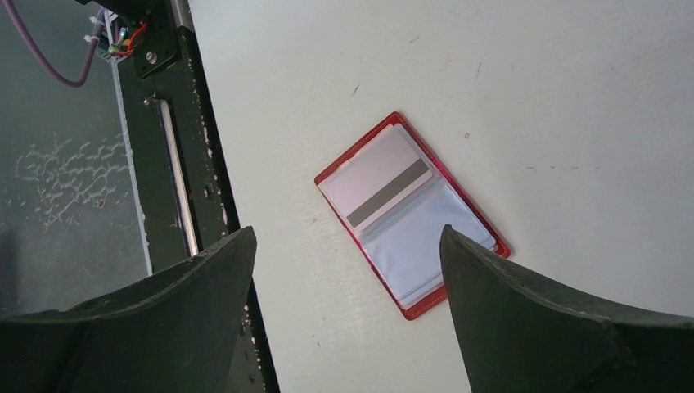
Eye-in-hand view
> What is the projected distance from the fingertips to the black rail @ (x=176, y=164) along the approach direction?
21.4 cm.
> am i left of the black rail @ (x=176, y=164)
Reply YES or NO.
NO.
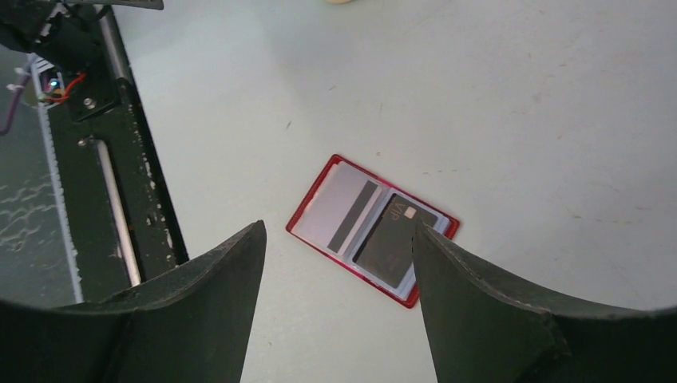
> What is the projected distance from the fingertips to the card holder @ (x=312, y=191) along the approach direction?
16.0 cm.
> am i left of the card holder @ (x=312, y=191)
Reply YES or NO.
NO.
